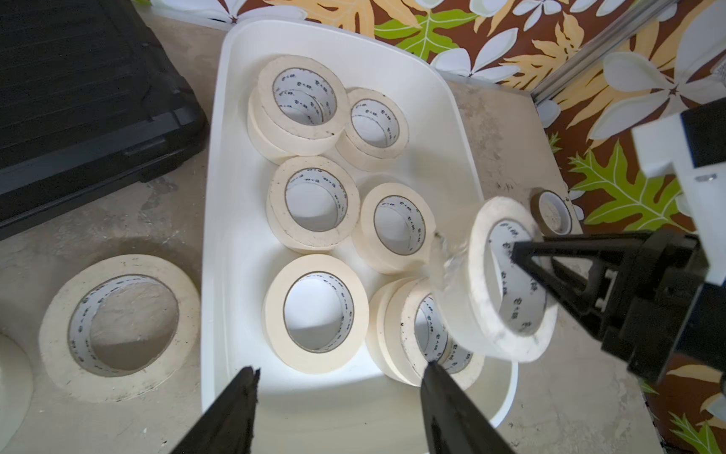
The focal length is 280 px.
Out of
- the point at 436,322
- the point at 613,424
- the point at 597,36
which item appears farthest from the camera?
the point at 597,36

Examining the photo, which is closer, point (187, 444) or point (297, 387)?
point (187, 444)

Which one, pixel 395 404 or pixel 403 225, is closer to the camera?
pixel 395 404

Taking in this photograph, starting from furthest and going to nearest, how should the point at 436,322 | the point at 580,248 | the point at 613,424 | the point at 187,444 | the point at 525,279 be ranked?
the point at 613,424 > the point at 436,322 > the point at 525,279 > the point at 580,248 > the point at 187,444

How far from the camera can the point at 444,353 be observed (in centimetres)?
35.4

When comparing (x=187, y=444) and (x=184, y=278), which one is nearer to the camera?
(x=187, y=444)

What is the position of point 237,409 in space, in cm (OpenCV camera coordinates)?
(-3.3, 4.5, 7.3)

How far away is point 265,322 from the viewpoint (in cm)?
28.3

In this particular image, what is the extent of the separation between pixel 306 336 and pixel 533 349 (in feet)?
0.732

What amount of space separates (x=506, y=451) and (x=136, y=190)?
380 millimetres

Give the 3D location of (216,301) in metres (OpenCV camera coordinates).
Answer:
(-0.122, 0.058, 0.227)

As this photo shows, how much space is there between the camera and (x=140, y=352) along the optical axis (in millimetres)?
262

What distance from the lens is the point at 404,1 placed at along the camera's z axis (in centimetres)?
47.4

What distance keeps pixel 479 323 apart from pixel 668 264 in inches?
4.47

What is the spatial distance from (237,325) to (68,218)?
0.648ft

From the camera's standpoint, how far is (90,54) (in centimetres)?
25.1

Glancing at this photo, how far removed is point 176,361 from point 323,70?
0.346m

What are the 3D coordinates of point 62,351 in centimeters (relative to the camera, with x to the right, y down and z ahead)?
(-24.3, 9.4, 21.4)

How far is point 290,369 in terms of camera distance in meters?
0.310

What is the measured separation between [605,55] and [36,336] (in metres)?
1.015

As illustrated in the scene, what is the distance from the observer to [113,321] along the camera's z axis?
0.854 feet

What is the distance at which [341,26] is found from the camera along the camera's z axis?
19.29 inches

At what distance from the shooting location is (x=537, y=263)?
0.800 feet
